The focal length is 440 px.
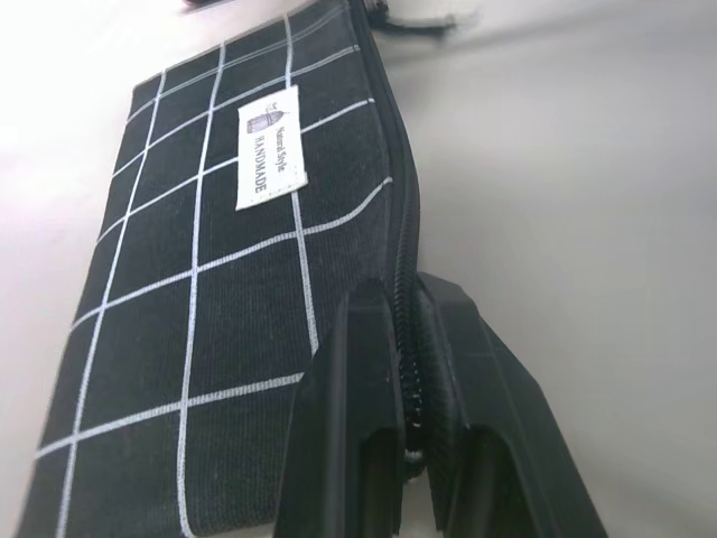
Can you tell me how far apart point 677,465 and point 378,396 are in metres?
0.07

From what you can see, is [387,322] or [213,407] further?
[213,407]

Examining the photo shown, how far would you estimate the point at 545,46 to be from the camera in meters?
0.17

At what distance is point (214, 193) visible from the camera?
152mm

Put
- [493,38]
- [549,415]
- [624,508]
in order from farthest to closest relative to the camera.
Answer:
[493,38] → [624,508] → [549,415]

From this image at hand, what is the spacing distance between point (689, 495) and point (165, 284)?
14.3cm

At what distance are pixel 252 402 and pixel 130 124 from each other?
17.3 cm

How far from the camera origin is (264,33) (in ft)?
0.65

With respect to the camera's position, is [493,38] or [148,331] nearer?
[148,331]

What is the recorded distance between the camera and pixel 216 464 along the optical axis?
104mm

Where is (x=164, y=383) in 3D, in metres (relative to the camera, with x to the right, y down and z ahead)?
(-0.054, 0.032, 0.122)

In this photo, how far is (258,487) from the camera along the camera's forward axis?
9.7 cm

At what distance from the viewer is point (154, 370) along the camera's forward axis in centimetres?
12.5

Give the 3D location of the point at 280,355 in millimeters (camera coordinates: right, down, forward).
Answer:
(-19, 21, 110)

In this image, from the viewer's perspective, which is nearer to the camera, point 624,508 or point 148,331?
point 624,508

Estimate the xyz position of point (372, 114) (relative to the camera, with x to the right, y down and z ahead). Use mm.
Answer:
(4, -48, 135)

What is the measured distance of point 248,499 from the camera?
0.10 meters

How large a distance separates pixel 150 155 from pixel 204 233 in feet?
0.22

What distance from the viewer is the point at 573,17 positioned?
179 mm

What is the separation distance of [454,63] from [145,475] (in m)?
0.19

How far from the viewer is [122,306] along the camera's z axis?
0.473ft

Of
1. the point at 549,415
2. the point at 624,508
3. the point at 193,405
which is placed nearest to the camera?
the point at 549,415
